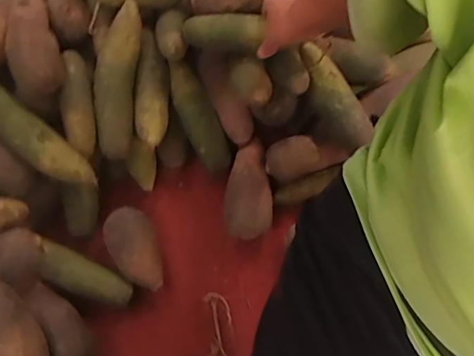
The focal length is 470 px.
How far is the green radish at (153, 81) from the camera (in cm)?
73.0
